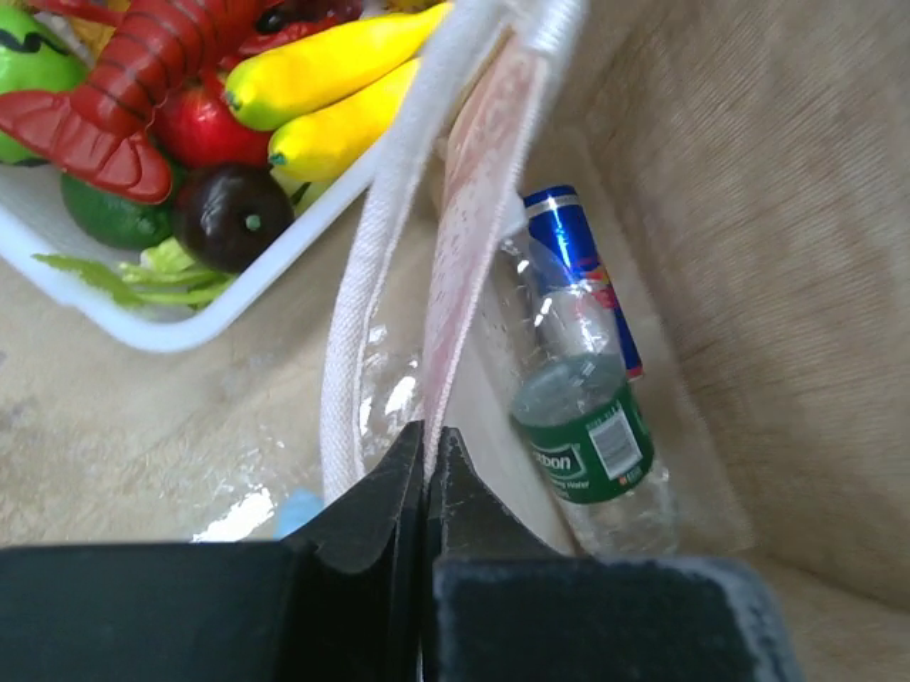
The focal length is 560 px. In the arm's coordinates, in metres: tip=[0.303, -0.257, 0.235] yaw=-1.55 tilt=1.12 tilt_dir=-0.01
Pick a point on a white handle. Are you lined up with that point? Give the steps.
White handle: at (356, 327)
Where the gripper would land if lowered vertically: (419, 474)
Error right in the picture ≈ -0.021 m
Error up in the picture ≈ 0.028 m
Picture right, in the arm's axes = (cos(yaw), sin(yaw)) = (cos(-1.55), sin(-1.55)) = (0.021, -1.000)
Picture up, in the arm's axes = (-sin(yaw), cos(yaw)) = (1.000, 0.021)
Move = error right × picture right + error up × picture up = -0.021 × (0.021, -1.000) + 0.028 × (1.000, 0.021) = (0.028, 0.022) m
Target = tip + move = (0.303, -0.257) + (0.028, 0.022) = (0.331, -0.235) m
Length of the move = √(0.028² + 0.022²) = 0.036 m
Lined up (within 0.02 m)? 0.036 ≥ 0.02, so no
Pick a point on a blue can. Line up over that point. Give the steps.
Blue can: at (569, 256)
Where the gripper would land if lowered vertically: (419, 474)
Error right in the picture ≈ 0.086 m
Error up in the picture ≈ 0.125 m
Picture right, in the arm's axes = (cos(yaw), sin(yaw)) = (cos(-1.55), sin(-1.55)) = (0.021, -1.000)
Picture up, in the arm's axes = (-sin(yaw), cos(yaw)) = (1.000, 0.021)
Move = error right × picture right + error up × picture up = 0.086 × (0.021, -1.000) + 0.125 × (1.000, 0.021) = (0.127, -0.083) m
Target = tip + move = (0.303, -0.257) + (0.127, -0.083) = (0.430, -0.340) m
Length of the move = √(0.127² + (-0.083)²) = 0.152 m
Lined up before the move (within 0.02 m)? 0.152 ≥ 0.02, so no
